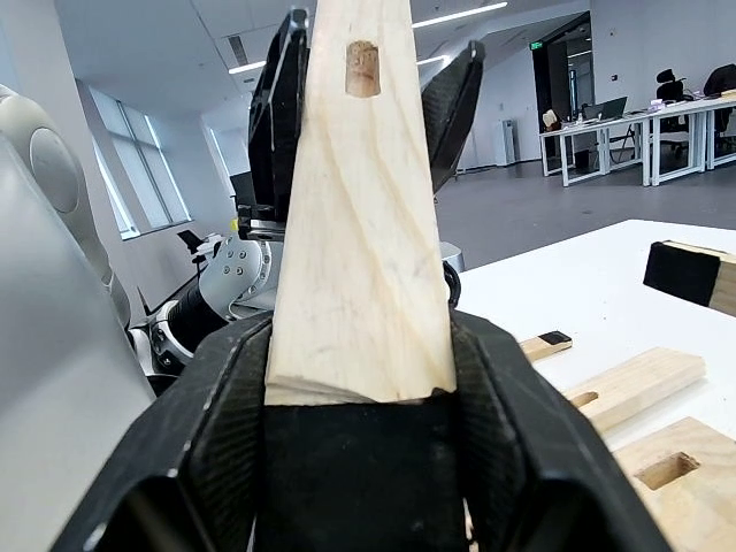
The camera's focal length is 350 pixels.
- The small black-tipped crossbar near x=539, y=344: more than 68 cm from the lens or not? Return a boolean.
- False
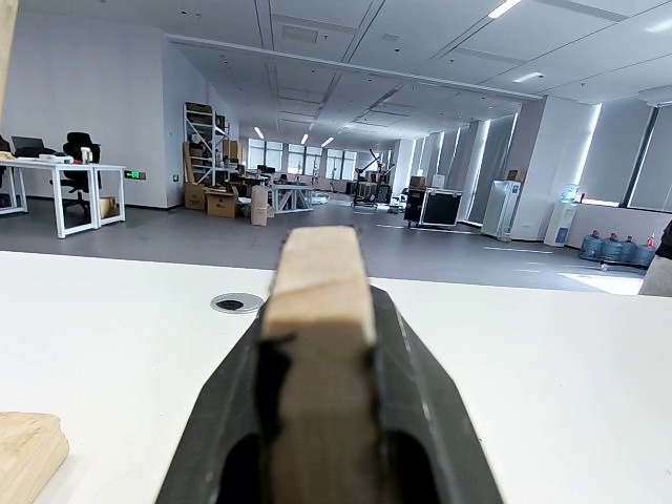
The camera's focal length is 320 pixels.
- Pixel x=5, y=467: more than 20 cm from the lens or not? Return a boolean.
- False
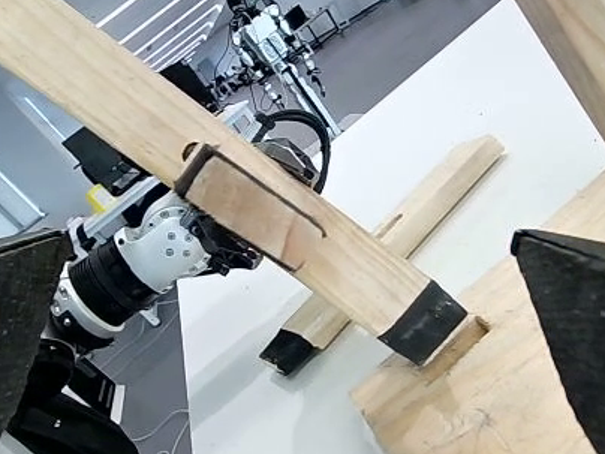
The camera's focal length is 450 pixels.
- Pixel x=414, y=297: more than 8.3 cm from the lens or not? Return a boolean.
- True
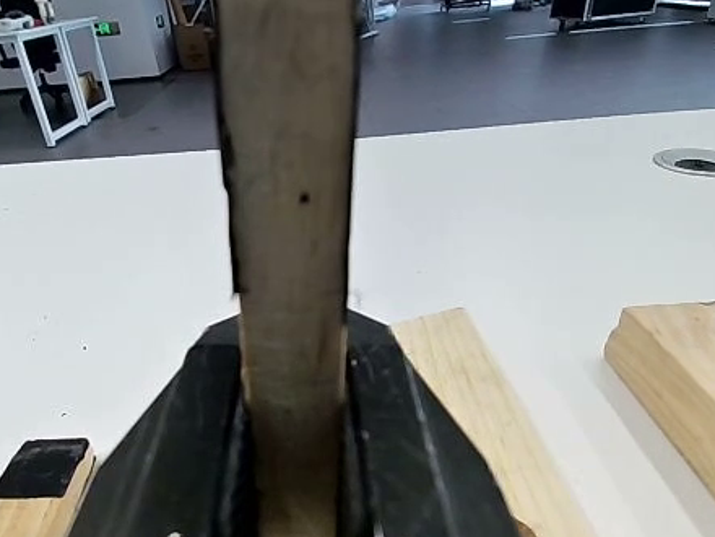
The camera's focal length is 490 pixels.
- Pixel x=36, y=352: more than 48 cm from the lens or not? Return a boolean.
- False
